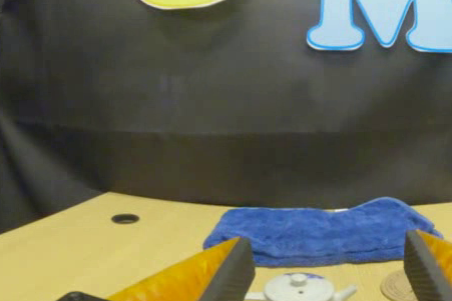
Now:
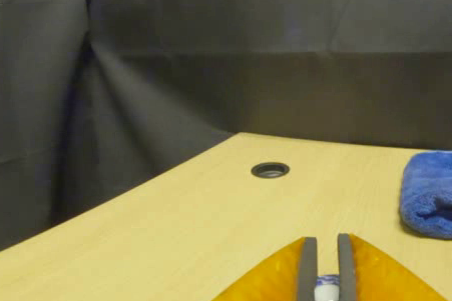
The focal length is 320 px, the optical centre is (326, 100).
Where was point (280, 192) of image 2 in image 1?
[129, 233]
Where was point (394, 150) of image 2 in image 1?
[218, 207]
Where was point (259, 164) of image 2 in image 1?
[117, 214]
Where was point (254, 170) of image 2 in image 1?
[113, 218]
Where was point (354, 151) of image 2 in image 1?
[189, 209]
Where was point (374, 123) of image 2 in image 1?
[204, 187]
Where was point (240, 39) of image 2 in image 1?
[103, 116]
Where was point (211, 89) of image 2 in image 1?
[83, 155]
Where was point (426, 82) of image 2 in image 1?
[240, 155]
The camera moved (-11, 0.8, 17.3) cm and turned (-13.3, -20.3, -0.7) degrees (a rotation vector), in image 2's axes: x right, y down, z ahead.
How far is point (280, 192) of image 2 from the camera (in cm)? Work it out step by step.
Match in image 1: (129, 233)
Lens distortion: too large to triangulate
Depth by eye ≈ 41.5 cm
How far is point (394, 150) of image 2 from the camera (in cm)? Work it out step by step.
Match in image 1: (218, 207)
Lens distortion: too large to triangulate
Depth by eye ≈ 56.2 cm
